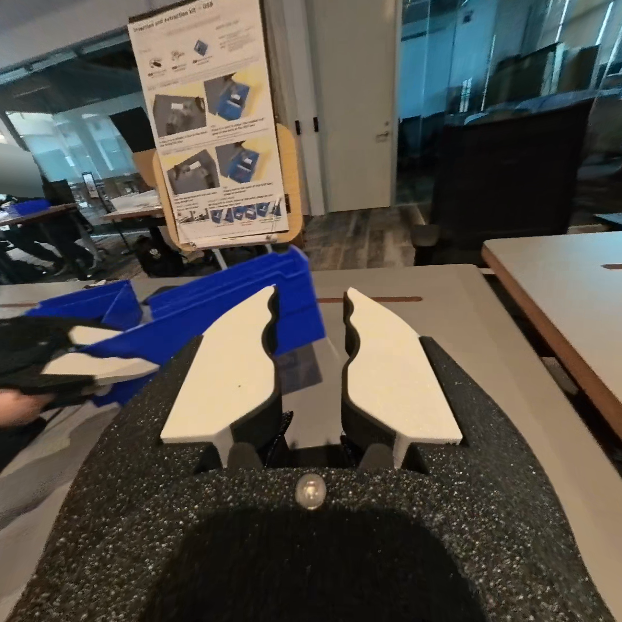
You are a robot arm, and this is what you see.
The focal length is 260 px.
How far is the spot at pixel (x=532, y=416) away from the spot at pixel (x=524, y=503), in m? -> approx. 0.392 metres
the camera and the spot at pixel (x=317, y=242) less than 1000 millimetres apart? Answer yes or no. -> no
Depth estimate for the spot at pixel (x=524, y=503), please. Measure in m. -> approx. 0.050 metres
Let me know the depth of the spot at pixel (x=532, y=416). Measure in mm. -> approx. 338 millimetres
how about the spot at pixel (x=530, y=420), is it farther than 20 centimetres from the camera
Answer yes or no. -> yes
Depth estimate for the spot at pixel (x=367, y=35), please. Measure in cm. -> approx. 282.6 centimetres
